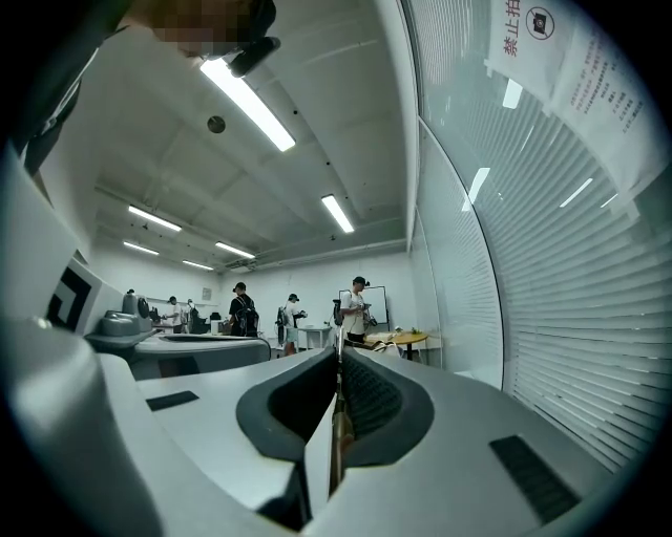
Operator: I want to know how far the spot at pixel (475, 357) is from the camera.
a. 0.6m
b. 0.3m
Robot: a
Operator: Kindly provide the distance between the spot at pixel (445, 317) and the spot at pixel (318, 322).
a. 6.1m
b. 3.7m
c. 1.3m
d. 2.2m
Robot: b
Operator: Is the spot at pixel (219, 271) nearer the camera than the spot at pixel (217, 201), or is it the reverse?
a. the spot at pixel (217, 201)
b. the spot at pixel (219, 271)
Robot: a
Operator: distance the spot at pixel (417, 241) and the spot at pixel (219, 271)
a. 7.5m
b. 4.9m
Robot: a
Operator: Between the spot at pixel (445, 317) and the spot at pixel (204, 207), which is nearer the lens?
a. the spot at pixel (204, 207)
b. the spot at pixel (445, 317)
Robot: b
Operator: What is the distance between the camera and the spot at pixel (417, 241)?
a. 3.4m
b. 2.2m
c. 8.1m
d. 5.2m
Robot: b
Operator: Does the spot at pixel (318, 322) lie beyond 2m of the camera?
a. Yes
b. No
Robot: a
